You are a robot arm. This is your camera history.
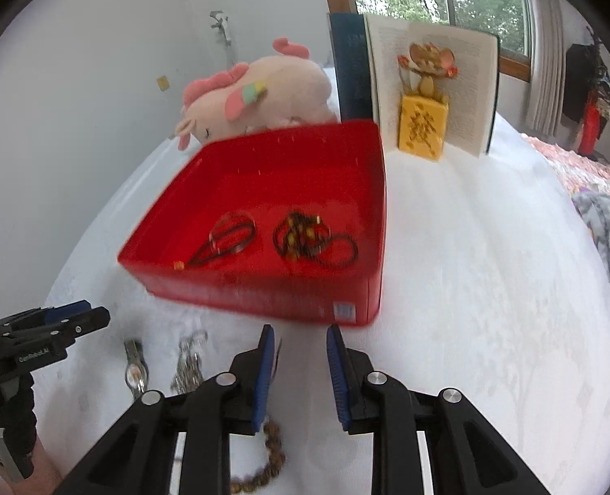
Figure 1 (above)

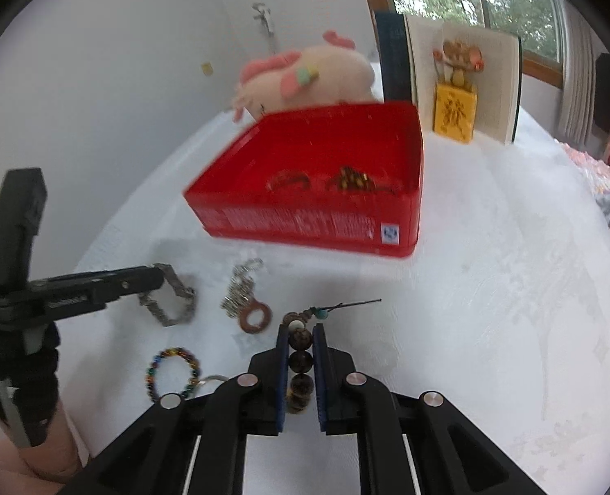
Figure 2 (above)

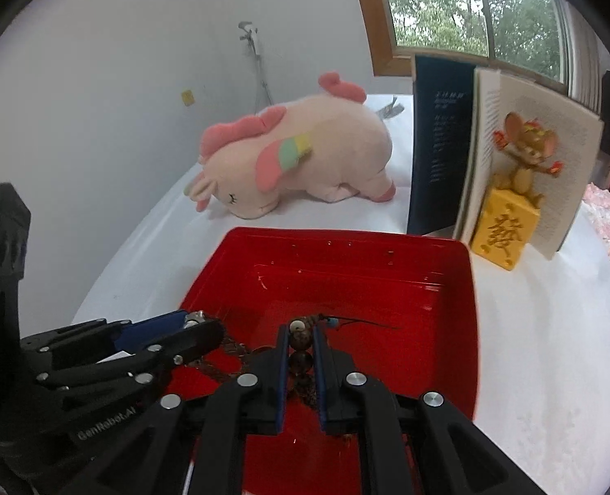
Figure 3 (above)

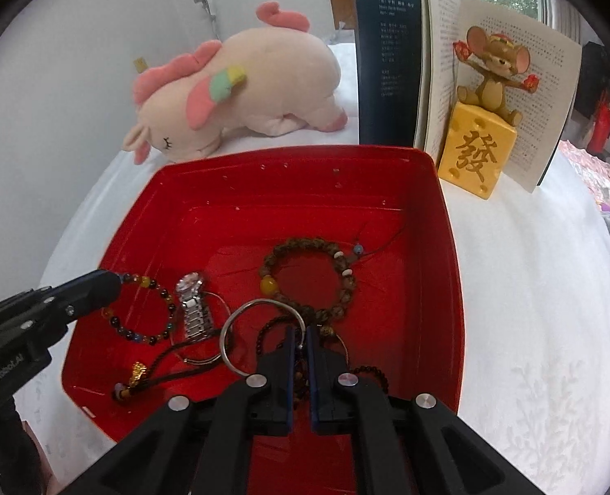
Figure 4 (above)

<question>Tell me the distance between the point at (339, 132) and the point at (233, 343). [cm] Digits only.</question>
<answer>28</answer>
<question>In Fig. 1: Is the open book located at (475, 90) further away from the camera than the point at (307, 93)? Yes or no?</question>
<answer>no</answer>
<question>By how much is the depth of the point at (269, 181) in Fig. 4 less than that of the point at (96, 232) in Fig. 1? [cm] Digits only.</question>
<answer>19</answer>
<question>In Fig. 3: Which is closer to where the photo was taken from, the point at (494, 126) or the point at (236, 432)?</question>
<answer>point at (236, 432)</answer>
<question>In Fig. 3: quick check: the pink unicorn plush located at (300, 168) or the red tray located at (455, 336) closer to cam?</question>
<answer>red tray</answer>
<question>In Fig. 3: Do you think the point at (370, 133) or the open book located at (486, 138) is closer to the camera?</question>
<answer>open book located at (486, 138)</answer>
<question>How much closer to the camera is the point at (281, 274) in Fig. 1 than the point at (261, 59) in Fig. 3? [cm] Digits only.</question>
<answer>115</answer>
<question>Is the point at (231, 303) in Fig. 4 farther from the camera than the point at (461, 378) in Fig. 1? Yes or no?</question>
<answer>yes</answer>
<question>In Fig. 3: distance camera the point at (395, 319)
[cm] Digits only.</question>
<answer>23</answer>
